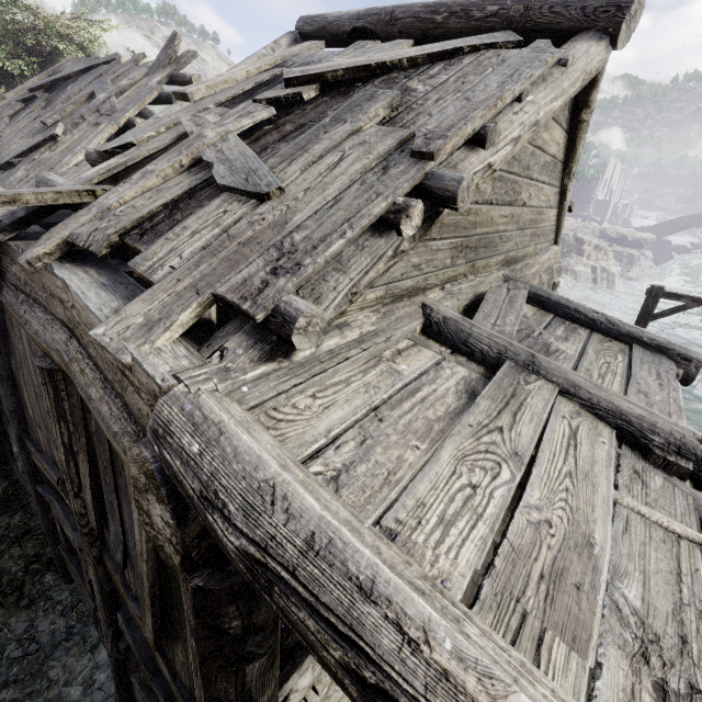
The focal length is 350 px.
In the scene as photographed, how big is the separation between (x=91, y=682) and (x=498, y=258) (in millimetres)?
9134

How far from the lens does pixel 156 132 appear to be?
3803 millimetres

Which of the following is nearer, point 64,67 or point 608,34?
point 608,34

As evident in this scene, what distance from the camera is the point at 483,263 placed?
425cm

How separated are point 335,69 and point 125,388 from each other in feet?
12.1

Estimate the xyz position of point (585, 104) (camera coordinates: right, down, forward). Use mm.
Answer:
(2778, -2921, 4164)

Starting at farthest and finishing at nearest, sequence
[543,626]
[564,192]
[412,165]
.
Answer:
[564,192] > [412,165] > [543,626]

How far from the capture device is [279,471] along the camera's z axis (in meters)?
1.35

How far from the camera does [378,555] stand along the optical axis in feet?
3.86

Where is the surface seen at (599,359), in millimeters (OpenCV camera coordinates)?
(2476, 82, 3498)

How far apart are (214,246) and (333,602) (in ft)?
6.50

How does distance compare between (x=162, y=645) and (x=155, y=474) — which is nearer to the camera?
(x=155, y=474)

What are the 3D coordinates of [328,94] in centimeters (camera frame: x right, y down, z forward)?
(-23, -268, 367)

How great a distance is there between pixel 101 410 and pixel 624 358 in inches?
184

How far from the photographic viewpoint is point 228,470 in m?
1.34

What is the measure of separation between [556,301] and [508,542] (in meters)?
3.79

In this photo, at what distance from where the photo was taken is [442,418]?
6.97ft

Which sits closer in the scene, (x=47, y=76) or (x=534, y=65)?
(x=534, y=65)

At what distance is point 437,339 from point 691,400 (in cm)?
1874

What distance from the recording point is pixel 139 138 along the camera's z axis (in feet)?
12.2

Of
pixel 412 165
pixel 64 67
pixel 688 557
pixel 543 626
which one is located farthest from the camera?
pixel 64 67

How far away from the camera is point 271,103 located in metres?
3.59

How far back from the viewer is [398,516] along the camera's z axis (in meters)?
1.50
